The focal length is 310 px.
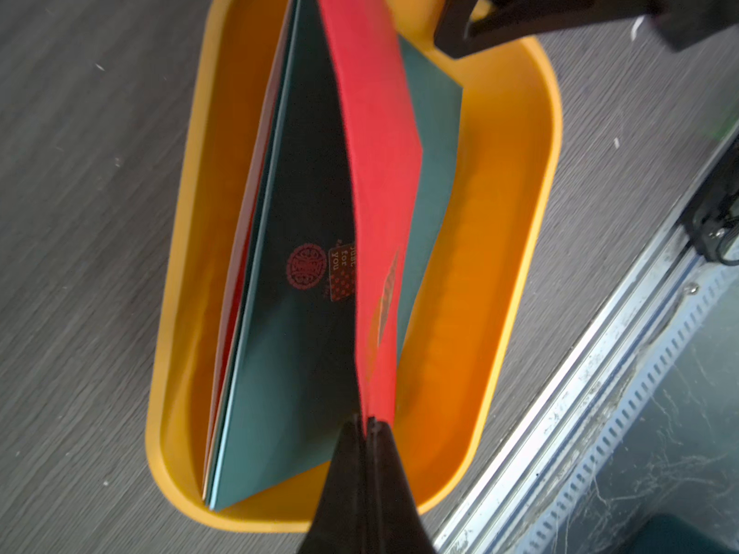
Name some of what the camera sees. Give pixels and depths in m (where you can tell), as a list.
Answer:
- dark green envelope (291, 374)
- red envelope (380, 167)
- storage box (526, 192): 0.163 m

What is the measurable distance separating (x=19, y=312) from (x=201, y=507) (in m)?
0.13

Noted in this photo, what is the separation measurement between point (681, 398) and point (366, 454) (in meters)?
0.45

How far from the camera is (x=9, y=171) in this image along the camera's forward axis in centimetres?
14.1

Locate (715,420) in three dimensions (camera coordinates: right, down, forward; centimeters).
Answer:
(40.9, 16.0, 38.9)

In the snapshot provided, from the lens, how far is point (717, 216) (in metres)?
0.31

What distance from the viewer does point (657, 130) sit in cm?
27.6

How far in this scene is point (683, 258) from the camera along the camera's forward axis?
0.32 m

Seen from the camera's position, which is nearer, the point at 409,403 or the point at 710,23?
the point at 710,23

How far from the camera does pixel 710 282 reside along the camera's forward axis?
33.6 centimetres

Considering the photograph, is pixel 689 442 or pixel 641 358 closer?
pixel 641 358

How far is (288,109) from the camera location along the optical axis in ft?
0.34

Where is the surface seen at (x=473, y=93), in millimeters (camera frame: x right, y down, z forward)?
(56, -94, 169)

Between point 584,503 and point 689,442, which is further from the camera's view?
point 689,442

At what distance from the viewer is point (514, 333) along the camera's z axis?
265 millimetres

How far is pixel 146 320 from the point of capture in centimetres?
17.2

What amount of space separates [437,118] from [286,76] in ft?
0.31

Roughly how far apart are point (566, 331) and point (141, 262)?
1.078 feet
